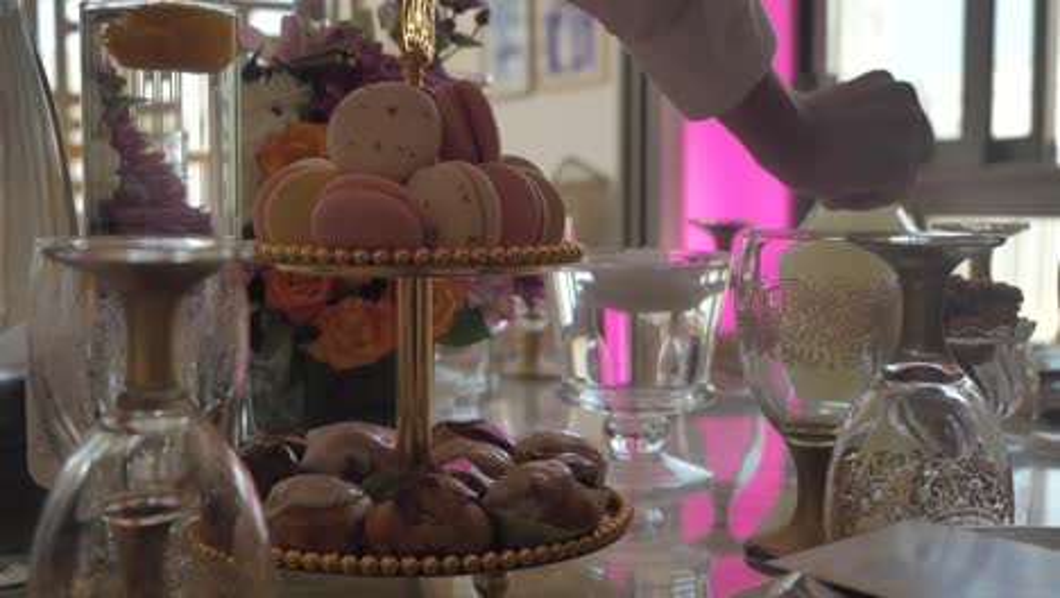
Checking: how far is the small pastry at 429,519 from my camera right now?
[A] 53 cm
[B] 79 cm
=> B
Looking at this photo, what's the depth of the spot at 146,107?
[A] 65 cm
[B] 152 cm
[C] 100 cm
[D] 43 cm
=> C
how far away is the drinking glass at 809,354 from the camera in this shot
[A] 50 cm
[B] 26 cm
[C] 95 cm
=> C
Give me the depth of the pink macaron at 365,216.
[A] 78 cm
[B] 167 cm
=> A
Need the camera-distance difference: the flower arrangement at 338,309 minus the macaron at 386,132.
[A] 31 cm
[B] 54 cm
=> A
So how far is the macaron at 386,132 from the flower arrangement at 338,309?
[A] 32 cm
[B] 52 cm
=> A
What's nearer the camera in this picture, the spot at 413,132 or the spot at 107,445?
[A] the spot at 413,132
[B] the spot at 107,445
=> B
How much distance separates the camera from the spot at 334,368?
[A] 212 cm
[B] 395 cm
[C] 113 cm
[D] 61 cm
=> C
